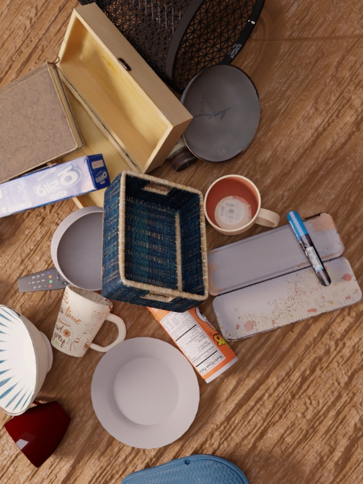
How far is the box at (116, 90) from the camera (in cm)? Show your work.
Edges: (112, 23), (112, 178)
Physical size ≈ 25.1 cm
Size in pixels = 178 − 23 = 155 px
Focal length ≈ 620 px
Distance from the camera = focal length × physical size / size in pixels = 620 × 25.1 / 155 = 100.4 cm
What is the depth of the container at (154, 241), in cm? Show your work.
Edges: (156, 177), (156, 308)
Physical size ≈ 19.7 cm
Size in pixels = 308 − 177 = 131 px
Distance from the camera = focal length × physical size / size in pixels = 620 × 19.7 / 131 = 93.2 cm
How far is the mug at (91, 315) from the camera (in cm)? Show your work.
Edges: (57, 315), (126, 334)
Physical size ≈ 11.6 cm
Size in pixels = √((126 − 57)² + (334 − 315)²) = 72 px
Distance from the camera = focal length × physical size / size in pixels = 620 × 11.6 / 72 = 99.9 cm
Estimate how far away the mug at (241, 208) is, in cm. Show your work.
Edges: (205, 216), (280, 216)
Physical size ≈ 11.4 cm
Size in pixels = 280 − 205 = 75 px
Distance from the camera = focal length × physical size / size in pixels = 620 × 11.4 / 75 = 94.2 cm
